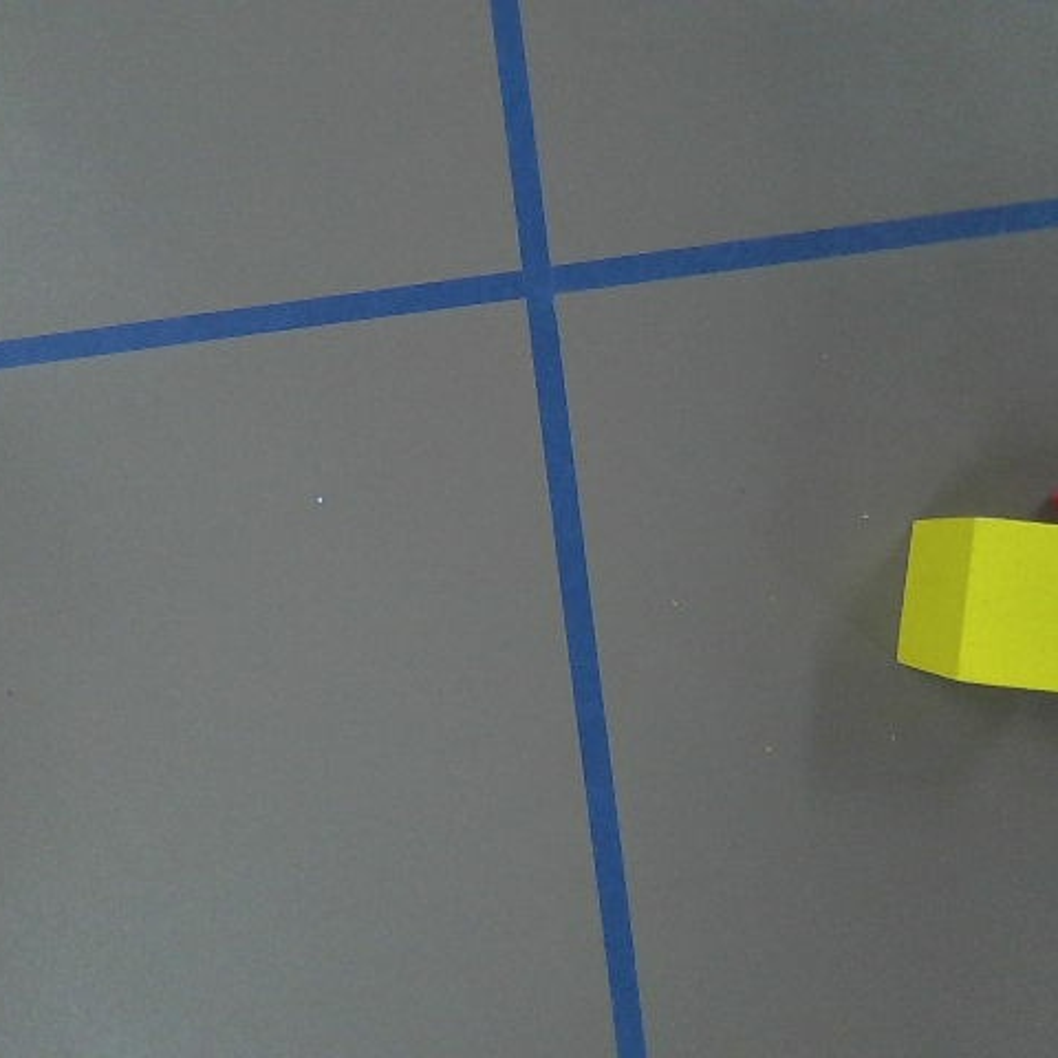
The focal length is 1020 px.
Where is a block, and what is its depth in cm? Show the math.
Position in the image: (1015, 605)
Edge pixels: (1011, 687), (1028, 522)
Apparent size = √((1028 − 1011)² + (687 − 522)²) = 166 px
True size ≈ 4.9 cm
Distance = focal length × true size ÷ apparent size = 1020 × 4.9 ÷ 166 = 30.1 cm
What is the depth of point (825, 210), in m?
0.357
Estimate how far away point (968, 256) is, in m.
0.354
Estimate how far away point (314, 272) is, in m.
0.368
